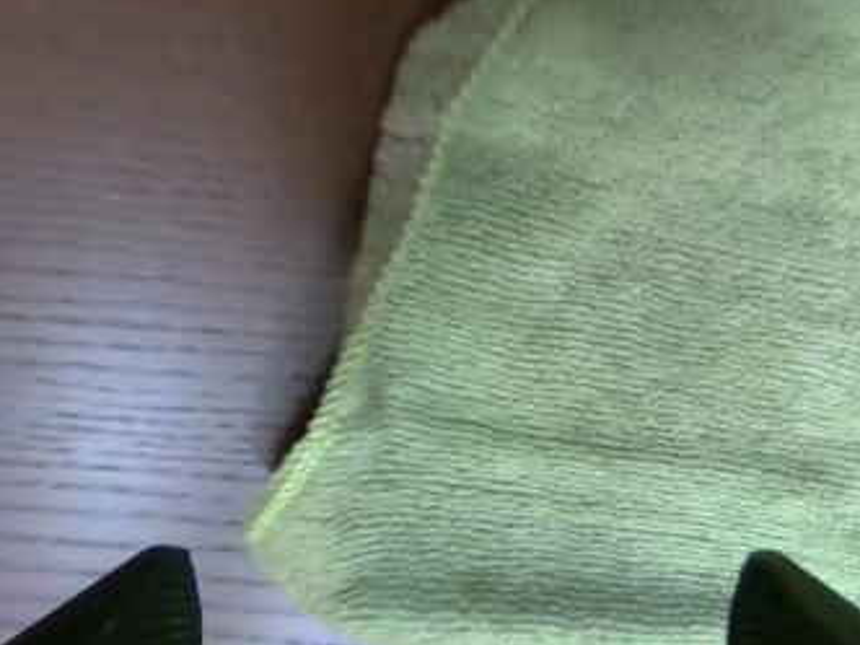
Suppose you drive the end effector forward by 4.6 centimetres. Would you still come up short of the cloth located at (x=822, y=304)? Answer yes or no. yes
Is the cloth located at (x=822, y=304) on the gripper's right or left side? I'd say right.
